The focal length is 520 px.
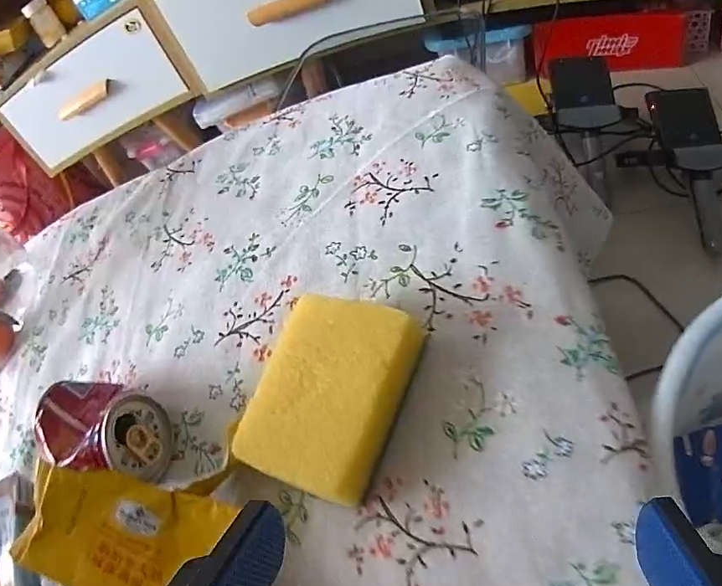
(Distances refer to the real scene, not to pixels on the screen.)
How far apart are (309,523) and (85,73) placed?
33.27 inches

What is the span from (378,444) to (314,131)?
25.3cm

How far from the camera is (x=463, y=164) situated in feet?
0.990

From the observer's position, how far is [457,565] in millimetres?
180

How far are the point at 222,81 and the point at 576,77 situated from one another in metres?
0.539

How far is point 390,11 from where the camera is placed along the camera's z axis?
0.679 m

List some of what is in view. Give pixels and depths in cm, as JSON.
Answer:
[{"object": "floral cloth", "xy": [376, 181], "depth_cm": 31.9}, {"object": "crushed red can", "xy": [102, 429], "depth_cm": 22.9}, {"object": "yellow sponge", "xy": [333, 394], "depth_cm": 21.0}, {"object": "flattened yellow wrapper", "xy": [116, 536], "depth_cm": 20.2}]

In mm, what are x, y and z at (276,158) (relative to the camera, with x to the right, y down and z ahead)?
(-65, -100, 375)

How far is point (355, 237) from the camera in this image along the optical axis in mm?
299

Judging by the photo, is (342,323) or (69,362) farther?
(69,362)

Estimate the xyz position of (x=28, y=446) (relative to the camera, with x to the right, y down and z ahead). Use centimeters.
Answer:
(-25.2, 9.9, 31.3)

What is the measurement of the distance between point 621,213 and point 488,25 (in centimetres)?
38.7

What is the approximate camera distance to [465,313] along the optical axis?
24.4 centimetres

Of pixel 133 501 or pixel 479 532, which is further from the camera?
pixel 133 501

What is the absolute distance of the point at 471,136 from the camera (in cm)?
31.5

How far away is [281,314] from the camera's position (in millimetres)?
287

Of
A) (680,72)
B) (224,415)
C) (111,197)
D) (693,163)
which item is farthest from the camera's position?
(680,72)

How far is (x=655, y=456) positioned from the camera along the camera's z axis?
0.606 ft
